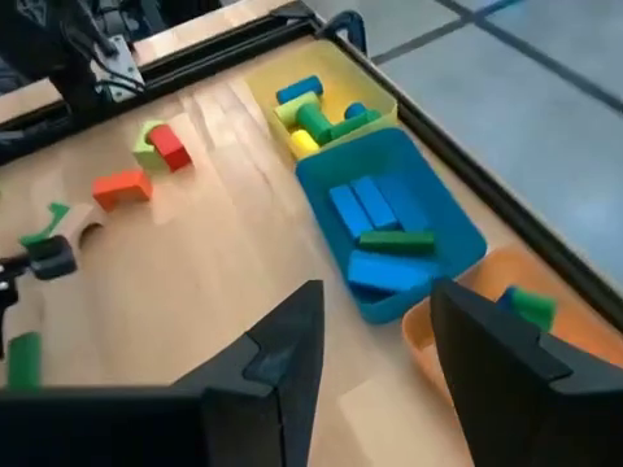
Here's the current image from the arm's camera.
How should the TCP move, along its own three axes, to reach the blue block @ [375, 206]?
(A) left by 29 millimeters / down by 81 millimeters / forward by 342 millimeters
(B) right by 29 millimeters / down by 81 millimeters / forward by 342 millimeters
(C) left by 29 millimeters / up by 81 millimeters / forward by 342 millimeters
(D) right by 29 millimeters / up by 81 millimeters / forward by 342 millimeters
B
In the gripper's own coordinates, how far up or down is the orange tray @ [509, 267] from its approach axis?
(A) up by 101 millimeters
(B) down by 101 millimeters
B
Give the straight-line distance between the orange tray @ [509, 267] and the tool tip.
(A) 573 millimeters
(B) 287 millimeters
B
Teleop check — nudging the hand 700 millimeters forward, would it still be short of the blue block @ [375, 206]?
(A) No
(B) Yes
A
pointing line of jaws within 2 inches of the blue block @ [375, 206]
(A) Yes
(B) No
B
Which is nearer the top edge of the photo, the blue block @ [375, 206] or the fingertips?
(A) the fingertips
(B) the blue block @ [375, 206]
B
